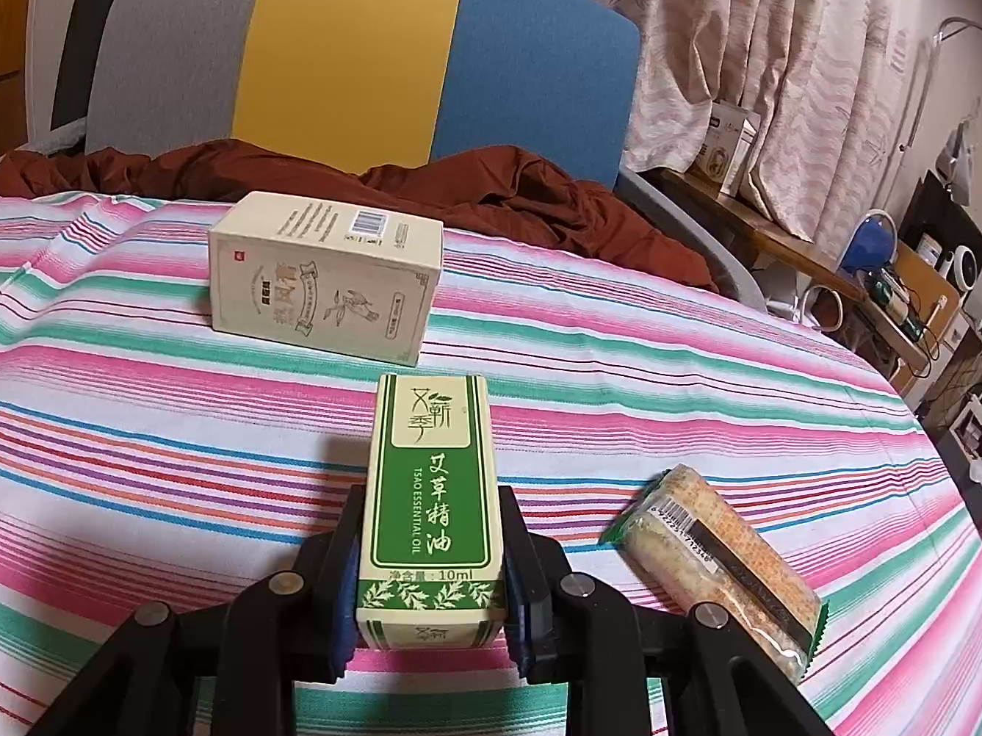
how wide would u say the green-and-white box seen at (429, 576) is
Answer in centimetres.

Around 3.0 centimetres.

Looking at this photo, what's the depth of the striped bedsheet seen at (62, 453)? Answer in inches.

Around 4.9 inches.

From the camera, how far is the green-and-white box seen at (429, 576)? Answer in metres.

Around 0.087 metres.

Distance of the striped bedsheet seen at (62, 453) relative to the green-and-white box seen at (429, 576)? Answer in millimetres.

Around 141 millimetres.

